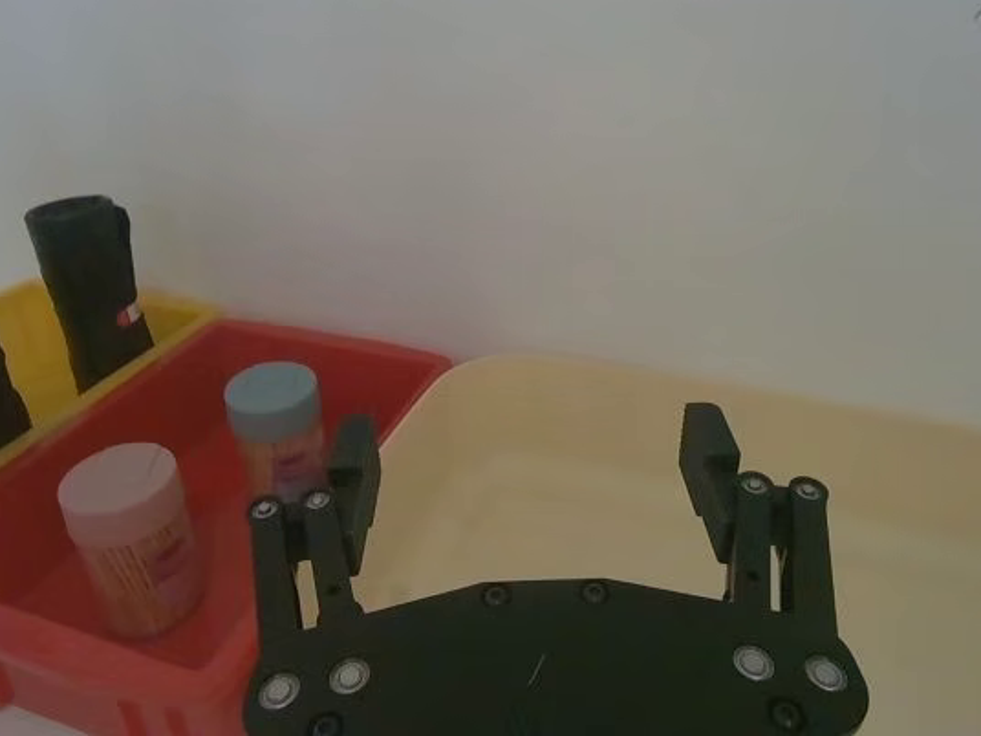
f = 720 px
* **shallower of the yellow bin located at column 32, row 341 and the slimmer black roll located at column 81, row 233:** slimmer black roll
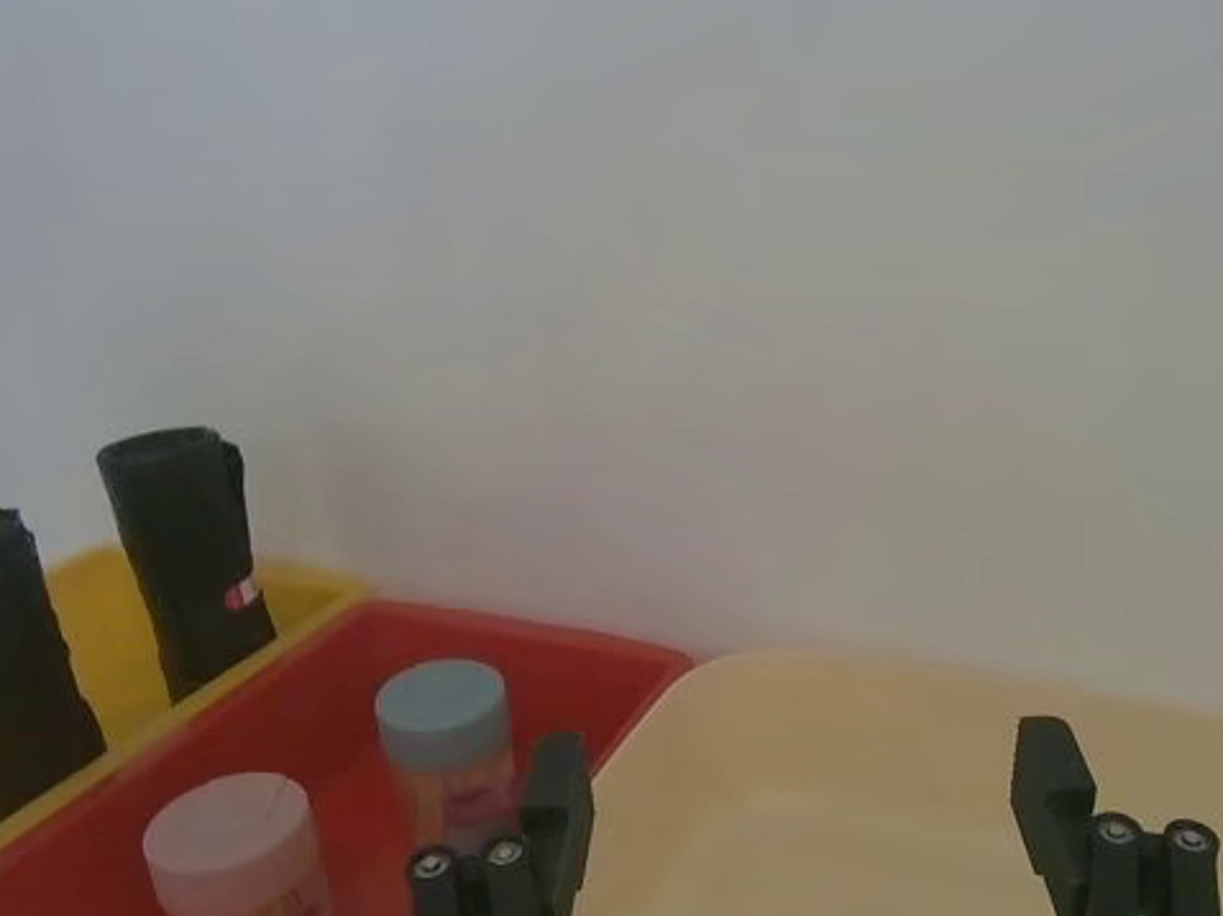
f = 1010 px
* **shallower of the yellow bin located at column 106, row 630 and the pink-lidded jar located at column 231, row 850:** pink-lidded jar
